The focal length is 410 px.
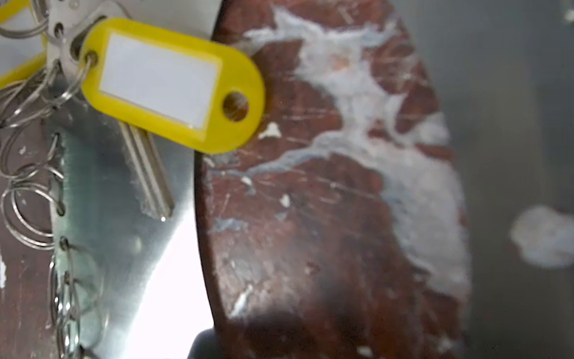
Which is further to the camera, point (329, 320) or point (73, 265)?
point (73, 265)

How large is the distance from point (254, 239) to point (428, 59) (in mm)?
47

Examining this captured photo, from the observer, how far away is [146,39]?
0.09 metres

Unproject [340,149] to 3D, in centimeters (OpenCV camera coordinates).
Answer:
(0.9, -0.6, 8.5)

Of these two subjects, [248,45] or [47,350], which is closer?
[248,45]

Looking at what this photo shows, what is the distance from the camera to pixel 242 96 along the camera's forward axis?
87 millimetres

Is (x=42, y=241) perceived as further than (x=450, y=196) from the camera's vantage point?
Yes

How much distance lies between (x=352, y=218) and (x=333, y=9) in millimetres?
38

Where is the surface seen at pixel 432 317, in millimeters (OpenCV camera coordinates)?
(23, 22, 83)

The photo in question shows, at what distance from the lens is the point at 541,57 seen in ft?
0.24

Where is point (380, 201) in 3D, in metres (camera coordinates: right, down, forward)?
(0.016, 0.003, 0.083)

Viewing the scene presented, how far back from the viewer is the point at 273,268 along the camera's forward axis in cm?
9.2

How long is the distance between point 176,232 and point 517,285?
0.215ft

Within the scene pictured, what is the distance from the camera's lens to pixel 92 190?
0.11 m

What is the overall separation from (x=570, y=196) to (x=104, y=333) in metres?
0.11

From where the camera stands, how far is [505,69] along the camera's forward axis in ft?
0.24

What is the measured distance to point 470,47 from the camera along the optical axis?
7.6cm

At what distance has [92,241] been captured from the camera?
0.11 meters

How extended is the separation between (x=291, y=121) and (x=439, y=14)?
0.03 m

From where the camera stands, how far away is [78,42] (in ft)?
0.32

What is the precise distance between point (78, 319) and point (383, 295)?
0.283ft
